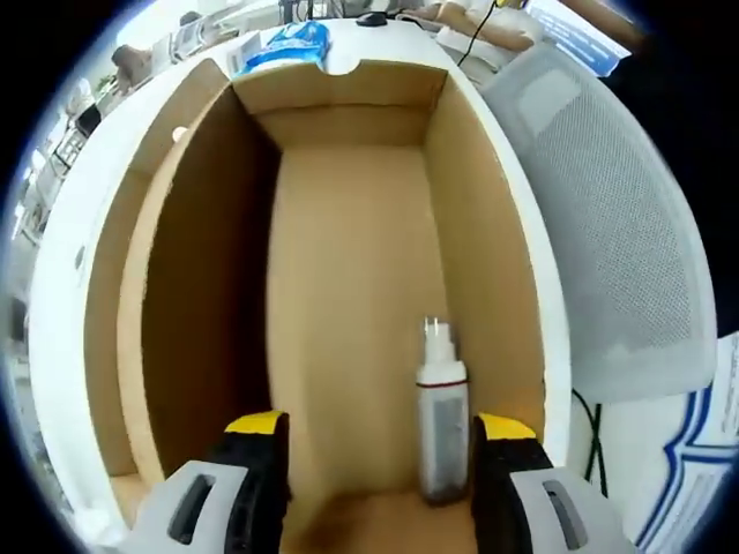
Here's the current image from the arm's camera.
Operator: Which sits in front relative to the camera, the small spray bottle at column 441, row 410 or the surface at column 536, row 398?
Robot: the surface at column 536, row 398
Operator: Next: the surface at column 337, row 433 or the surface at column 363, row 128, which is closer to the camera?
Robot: the surface at column 337, row 433
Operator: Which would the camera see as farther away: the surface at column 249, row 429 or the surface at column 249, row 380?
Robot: the surface at column 249, row 380
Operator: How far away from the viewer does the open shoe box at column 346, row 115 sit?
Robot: 6 inches
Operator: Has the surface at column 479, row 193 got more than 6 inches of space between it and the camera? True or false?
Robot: false
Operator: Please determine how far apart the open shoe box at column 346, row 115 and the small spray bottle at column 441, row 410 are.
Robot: 9 inches
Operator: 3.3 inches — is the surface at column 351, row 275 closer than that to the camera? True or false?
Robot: false
